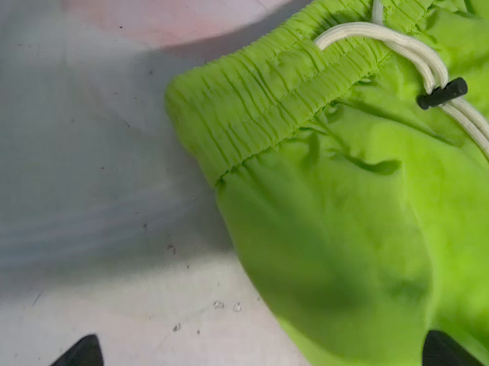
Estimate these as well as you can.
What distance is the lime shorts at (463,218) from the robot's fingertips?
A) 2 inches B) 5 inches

B) 5 inches

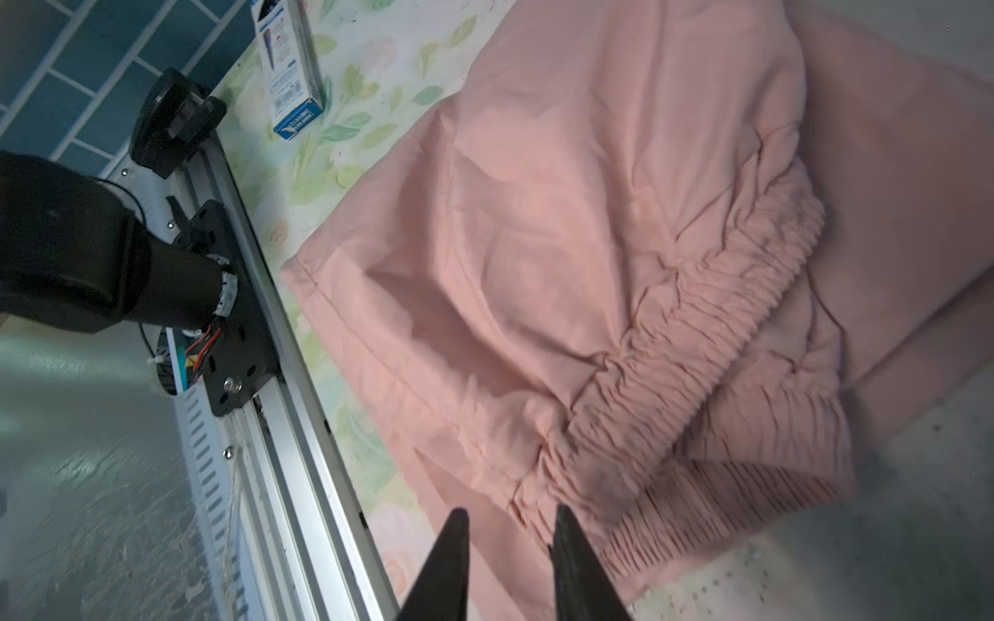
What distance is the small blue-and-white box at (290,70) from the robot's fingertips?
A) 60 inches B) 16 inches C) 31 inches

B) 16 inches

